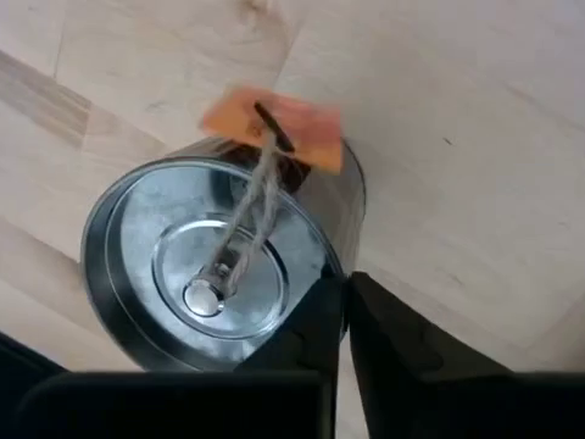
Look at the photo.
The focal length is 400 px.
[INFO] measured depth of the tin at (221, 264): 4.0 inches.
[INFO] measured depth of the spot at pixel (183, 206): 4.1 inches.
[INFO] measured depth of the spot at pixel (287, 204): 3.8 inches.
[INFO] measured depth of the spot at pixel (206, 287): 3.8 inches.
